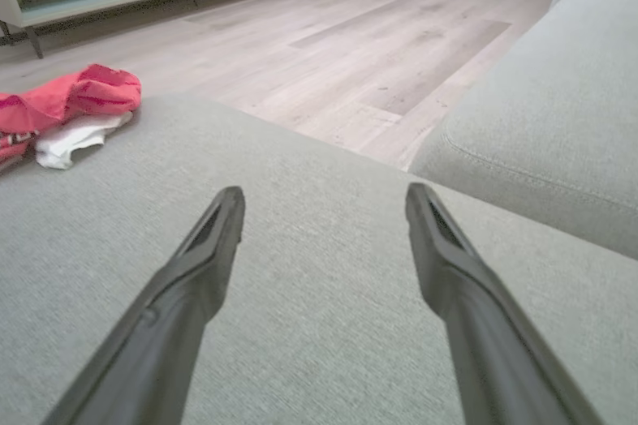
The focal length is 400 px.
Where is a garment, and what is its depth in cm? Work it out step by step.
Position in the image: (82, 134)
Opposite edges: (36, 160), (131, 113)
Size in the image = sqrt((131 - 36)^2 + (160 - 113)^2) = 106 px
True size: about 10.1 cm
Depth = focal length * true size / size in the image = 400 * 10.1 / 106 = 38.1 cm
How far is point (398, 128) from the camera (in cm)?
117.2
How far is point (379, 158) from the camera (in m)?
1.036
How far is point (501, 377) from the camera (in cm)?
6.1
